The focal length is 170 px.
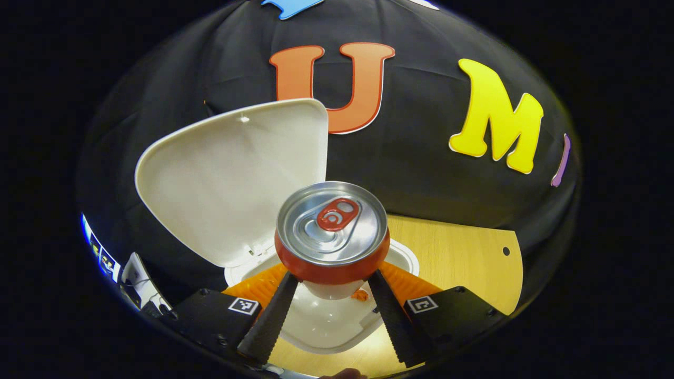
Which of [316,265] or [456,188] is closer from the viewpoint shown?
[316,265]

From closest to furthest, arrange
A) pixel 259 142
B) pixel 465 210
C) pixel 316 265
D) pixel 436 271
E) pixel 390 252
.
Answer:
pixel 316 265, pixel 259 142, pixel 390 252, pixel 436 271, pixel 465 210

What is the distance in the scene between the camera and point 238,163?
0.498 feet

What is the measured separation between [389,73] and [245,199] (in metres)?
0.416

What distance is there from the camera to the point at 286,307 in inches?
3.40

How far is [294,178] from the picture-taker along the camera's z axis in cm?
22.7

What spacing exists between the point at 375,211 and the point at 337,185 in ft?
0.094

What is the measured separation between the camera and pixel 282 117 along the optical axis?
161mm

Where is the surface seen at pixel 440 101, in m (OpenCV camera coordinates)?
(0.249, -0.248, 0.284)

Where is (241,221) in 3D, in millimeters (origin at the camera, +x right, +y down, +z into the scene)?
(-121, 41, 188)

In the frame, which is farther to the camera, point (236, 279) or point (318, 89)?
point (318, 89)

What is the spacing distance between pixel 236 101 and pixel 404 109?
1.653ft

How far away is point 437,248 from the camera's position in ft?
1.550

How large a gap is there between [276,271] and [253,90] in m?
0.536

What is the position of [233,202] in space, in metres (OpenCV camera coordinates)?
(-0.118, 0.012, 0.167)

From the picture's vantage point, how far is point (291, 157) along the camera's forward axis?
206mm

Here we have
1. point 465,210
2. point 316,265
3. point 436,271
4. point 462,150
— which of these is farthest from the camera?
point 465,210

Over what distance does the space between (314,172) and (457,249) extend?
57.3cm

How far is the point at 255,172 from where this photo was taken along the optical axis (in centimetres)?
17.5

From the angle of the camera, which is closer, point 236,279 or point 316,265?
point 316,265

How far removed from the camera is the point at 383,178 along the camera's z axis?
46.7 centimetres

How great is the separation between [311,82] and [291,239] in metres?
0.433

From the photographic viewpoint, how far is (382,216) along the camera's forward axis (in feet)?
0.294
